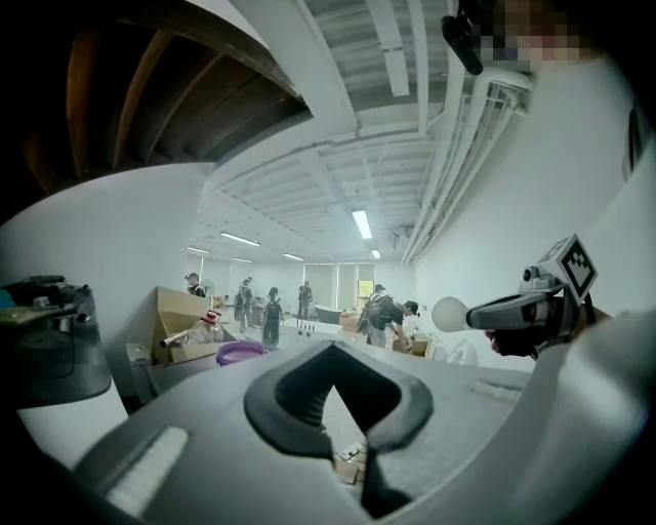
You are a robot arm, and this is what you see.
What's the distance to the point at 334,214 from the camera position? ~2.38 metres.
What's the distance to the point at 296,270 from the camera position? ~5.83 metres.
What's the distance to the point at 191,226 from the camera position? ~1.25 metres.
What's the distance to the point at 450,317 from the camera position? ~0.16 metres.
